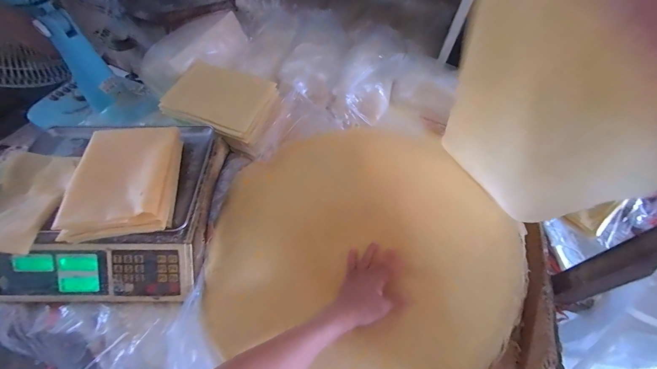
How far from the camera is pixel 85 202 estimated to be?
1.418 ft

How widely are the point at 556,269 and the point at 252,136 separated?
2.060 feet

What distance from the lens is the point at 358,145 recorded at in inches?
26.66

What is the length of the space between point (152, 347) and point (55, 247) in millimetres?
228

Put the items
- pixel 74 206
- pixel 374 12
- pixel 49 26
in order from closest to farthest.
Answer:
1. pixel 74 206
2. pixel 49 26
3. pixel 374 12

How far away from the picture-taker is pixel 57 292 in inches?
18.53

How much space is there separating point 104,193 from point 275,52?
1.700 feet

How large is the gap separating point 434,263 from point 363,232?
0.575 feet

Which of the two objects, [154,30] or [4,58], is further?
[154,30]

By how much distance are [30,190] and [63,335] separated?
0.25 m

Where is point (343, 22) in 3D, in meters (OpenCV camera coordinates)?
(0.041, -0.460, 0.821)

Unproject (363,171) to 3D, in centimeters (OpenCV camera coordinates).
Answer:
(8.2, -3.0, 67.9)

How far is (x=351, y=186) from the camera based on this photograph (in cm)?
68.3

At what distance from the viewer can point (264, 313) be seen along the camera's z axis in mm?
492

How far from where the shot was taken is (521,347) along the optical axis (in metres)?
0.49

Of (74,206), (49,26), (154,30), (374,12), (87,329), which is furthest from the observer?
(374,12)

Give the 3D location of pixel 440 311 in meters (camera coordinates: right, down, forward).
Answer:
(0.188, 0.214, 0.488)

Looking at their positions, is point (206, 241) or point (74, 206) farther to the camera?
point (206, 241)

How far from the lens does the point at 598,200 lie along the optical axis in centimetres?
35.2

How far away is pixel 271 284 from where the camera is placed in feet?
1.68

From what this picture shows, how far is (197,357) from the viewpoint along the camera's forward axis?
17.56 inches

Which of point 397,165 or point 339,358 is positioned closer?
point 339,358

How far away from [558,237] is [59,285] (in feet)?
2.87
